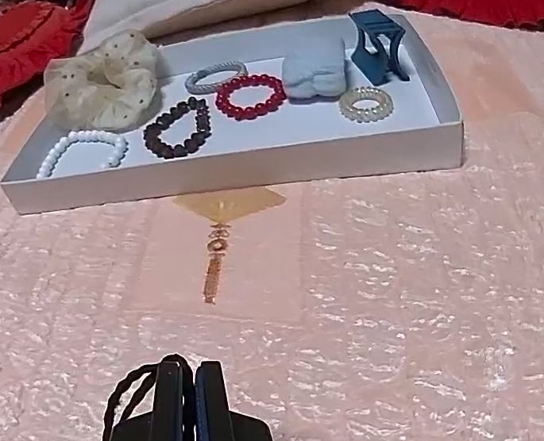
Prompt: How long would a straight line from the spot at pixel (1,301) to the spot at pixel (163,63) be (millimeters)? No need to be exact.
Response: 298

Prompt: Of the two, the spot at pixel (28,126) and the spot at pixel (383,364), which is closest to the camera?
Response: spot at pixel (383,364)

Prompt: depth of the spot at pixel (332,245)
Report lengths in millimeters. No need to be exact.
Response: 272

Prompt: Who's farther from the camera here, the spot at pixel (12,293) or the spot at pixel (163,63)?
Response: spot at pixel (163,63)

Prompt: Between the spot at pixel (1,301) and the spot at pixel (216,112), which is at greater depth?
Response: spot at pixel (216,112)

